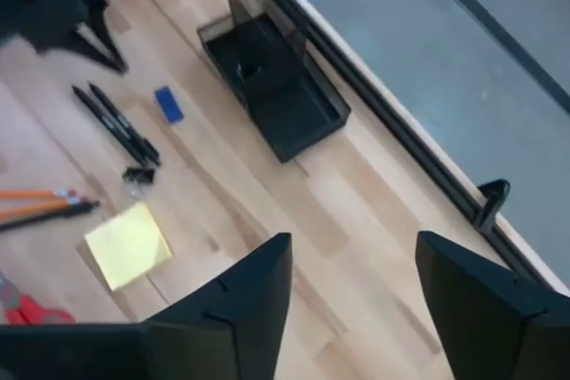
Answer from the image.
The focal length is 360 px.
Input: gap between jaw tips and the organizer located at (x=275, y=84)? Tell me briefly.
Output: From the fingertips, the distance to the organizer located at (x=275, y=84) comes to 16.1 in.
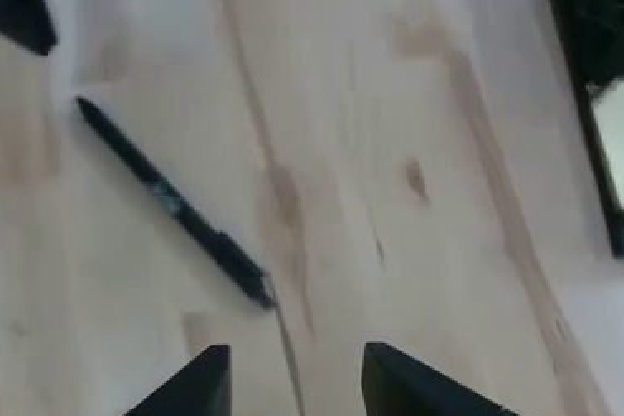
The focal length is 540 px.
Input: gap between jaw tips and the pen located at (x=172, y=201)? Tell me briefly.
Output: From the fingertips, the distance to the pen located at (x=172, y=201) comes to 6.6 in.
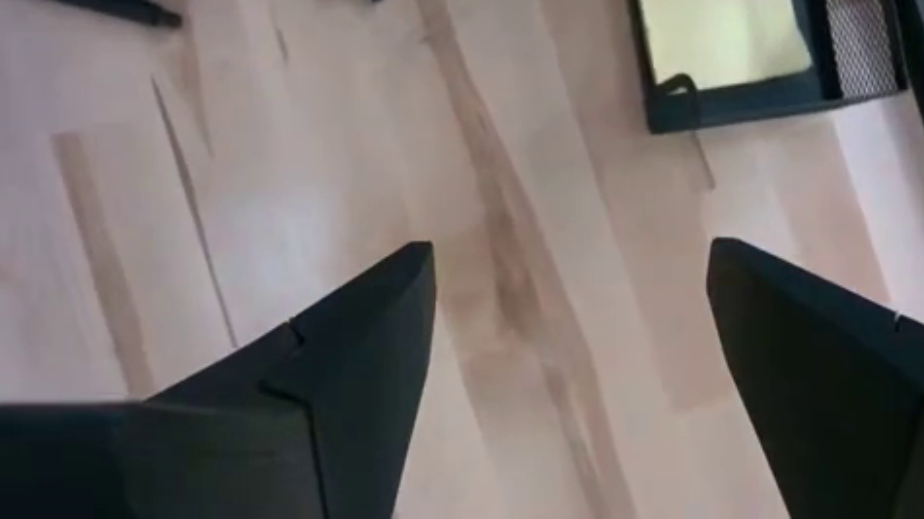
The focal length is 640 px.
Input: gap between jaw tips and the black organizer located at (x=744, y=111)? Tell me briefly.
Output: From the fingertips, the distance to the black organizer located at (x=744, y=111) comes to 8.8 in.
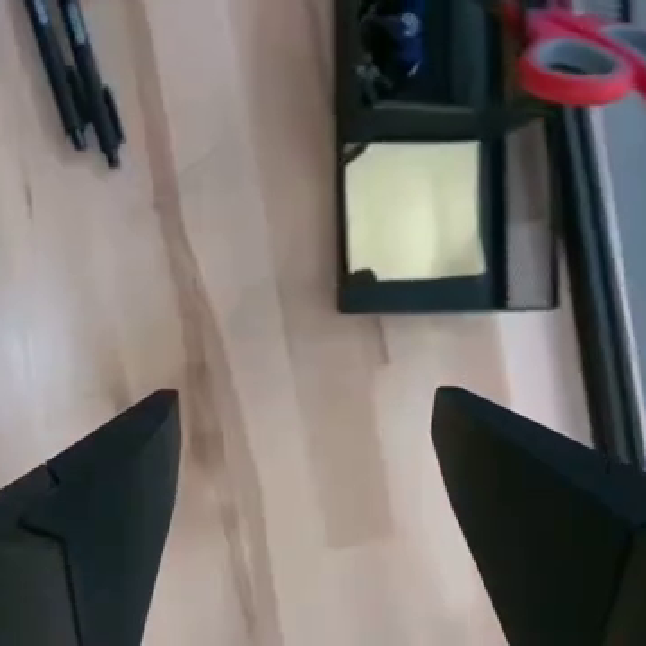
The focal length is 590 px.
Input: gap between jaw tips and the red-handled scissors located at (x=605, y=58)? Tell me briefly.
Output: From the fingertips, the distance to the red-handled scissors located at (x=605, y=58) comes to 7.9 in.
